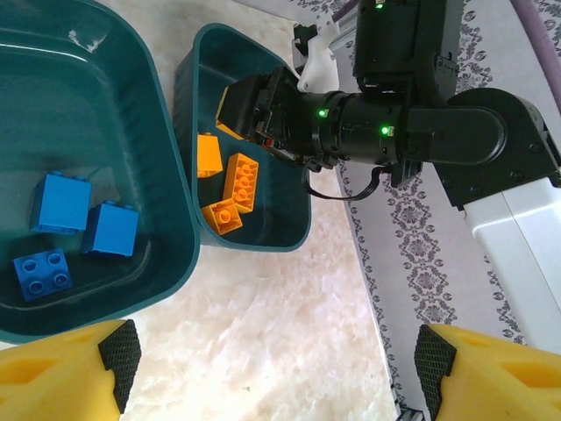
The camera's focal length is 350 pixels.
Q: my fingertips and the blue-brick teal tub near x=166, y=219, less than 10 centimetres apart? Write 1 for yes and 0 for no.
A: 0
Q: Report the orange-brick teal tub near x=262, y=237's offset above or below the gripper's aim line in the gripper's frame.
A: Down by 5.7 inches.
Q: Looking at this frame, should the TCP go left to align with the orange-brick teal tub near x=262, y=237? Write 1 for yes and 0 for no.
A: 1
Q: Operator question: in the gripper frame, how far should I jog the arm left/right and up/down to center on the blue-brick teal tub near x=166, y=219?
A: Left by 4.0 inches; down by 2.8 inches.
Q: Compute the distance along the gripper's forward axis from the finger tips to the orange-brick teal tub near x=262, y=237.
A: About 12.0 inches.
